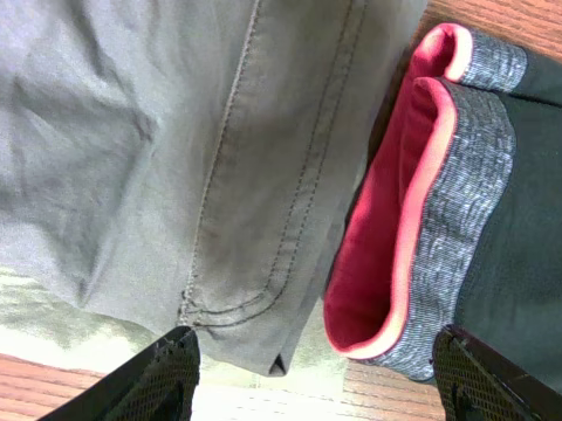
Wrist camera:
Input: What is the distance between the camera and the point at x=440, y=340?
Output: The depth is 0.088 meters.
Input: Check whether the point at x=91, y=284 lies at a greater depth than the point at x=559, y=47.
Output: No.
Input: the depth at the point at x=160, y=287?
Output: 0.174 meters from the camera.
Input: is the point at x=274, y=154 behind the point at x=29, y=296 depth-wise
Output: No.
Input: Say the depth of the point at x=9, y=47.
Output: I'd estimate 0.165 meters.
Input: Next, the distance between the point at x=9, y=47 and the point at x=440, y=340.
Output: Around 0.193 meters, point to point.
